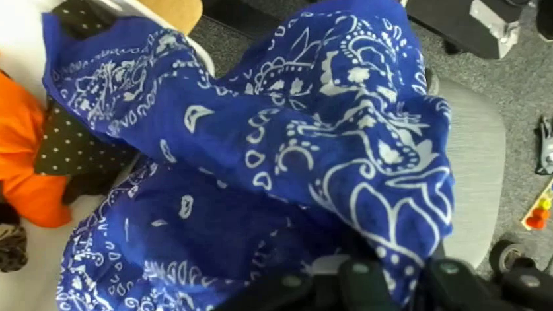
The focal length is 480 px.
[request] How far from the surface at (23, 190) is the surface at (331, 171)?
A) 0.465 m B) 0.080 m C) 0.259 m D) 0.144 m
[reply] A)
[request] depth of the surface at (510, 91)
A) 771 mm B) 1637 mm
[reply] B)
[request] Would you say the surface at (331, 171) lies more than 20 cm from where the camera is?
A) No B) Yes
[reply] A)
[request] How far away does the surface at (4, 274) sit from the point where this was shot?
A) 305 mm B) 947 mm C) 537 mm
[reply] C)
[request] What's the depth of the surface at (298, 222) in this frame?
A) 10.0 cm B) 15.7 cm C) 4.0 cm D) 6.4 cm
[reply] B)
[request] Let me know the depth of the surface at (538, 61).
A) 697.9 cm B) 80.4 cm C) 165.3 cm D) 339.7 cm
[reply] C)
